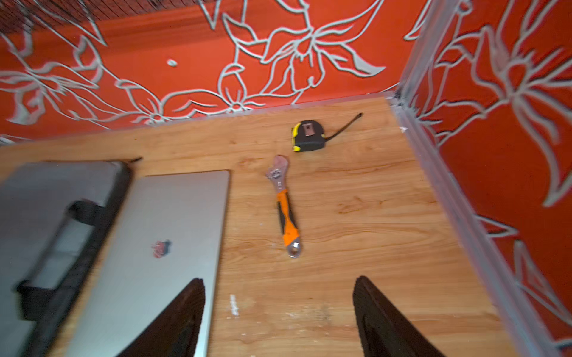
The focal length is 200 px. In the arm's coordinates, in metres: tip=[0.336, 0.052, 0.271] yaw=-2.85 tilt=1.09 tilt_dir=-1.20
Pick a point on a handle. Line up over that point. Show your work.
Handle: at (290, 237)
Where the gripper would land: (307, 316)
Gap right in the image ≈ -0.021 m
Gap up in the image ≈ 0.111 m
Image right, in the arm's axes = (cos(yaw), sin(yaw)) = (cos(-2.85), sin(-2.85)) = (-0.958, -0.287)
Image up, in the arm's axes = (-sin(yaw), cos(yaw)) = (0.287, -0.958)
Move = gap right × image right + gap up × image up = -0.021 × (-0.958, -0.287) + 0.111 × (0.287, -0.958) = (0.052, -0.100) m
Goal = tip + move = (0.336, 0.052) + (0.052, -0.100) = (0.388, -0.048) m
Distance to move = √(0.052² + (-0.100)²) = 0.113 m
Already lined up (within 0.02 m)? 0.113 ≥ 0.02, so no
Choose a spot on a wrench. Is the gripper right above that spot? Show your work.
Wrench: at (277, 172)
Where the gripper would land: (307, 316)
Gap right in the image ≈ -0.047 m
Gap up in the image ≈ 0.243 m
Image right, in the arm's axes = (cos(yaw), sin(yaw)) = (cos(-2.85), sin(-2.85)) = (-0.958, -0.287)
Image up, in the arm's axes = (-sin(yaw), cos(yaw)) = (0.287, -0.958)
Move = gap right × image right + gap up × image up = -0.047 × (-0.958, -0.287) + 0.243 × (0.287, -0.958) = (0.115, -0.219) m
Goal = tip + move = (0.336, 0.052) + (0.115, -0.219) = (0.451, -0.167) m
Distance to move = √(0.115² + (-0.219)²) = 0.247 m
Lined up (within 0.02 m)? 0.247 ≥ 0.02, so no
